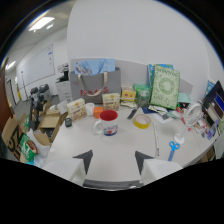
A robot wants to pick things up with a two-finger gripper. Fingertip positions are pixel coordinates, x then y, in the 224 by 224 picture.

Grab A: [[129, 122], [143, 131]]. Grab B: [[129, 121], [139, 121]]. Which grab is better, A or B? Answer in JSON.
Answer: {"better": "B", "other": "slips"}

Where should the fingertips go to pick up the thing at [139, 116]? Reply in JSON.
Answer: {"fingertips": [[133, 120], [146, 129]]}

